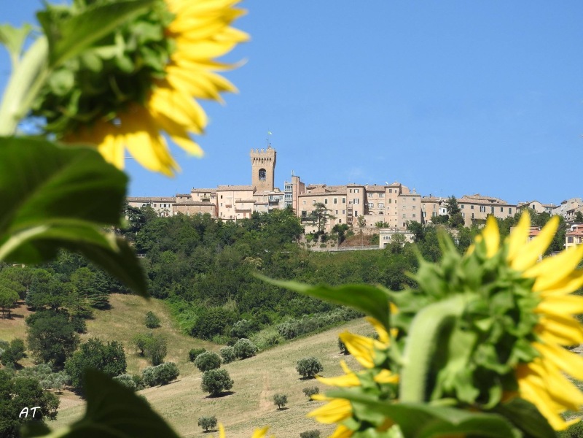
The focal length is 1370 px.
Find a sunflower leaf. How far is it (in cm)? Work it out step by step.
Position in the image: (345, 296)
Opposite edges: (256, 274), (388, 306)
Apparent size = √((388 - 256)² + (306 - 274)²) = 136 px
Real size ≈ 13.5 cm
Distance from the camera = focal length × real size / apparent size = 1370 × 13.5 / 136 = 136.0 cm
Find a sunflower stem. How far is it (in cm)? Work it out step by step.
Position in the image: (425, 345)
Opposite edges: (401, 401), (447, 298)
Apparent size = √((447 - 401)² + (401 - 298)²) = 113 px
Real size ≈ 11.0 cm
Distance from the camera = focal length × real size / apparent size = 1370 × 11.0 / 113 = 133.4 cm
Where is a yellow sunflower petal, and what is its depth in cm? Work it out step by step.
Position in the image: (535, 247)
Opposite edges: (514, 269), (558, 217)
Apparent size = √((558 - 514)² + (269 - 217)²) = 68 px
Real size ≈ 6.6 cm
Distance from the camera = focal length × real size / apparent size = 1370 × 6.6 / 68 = 133.0 cm
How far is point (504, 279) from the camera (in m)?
1.350
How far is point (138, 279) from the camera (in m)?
1.349
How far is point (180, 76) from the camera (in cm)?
134.9
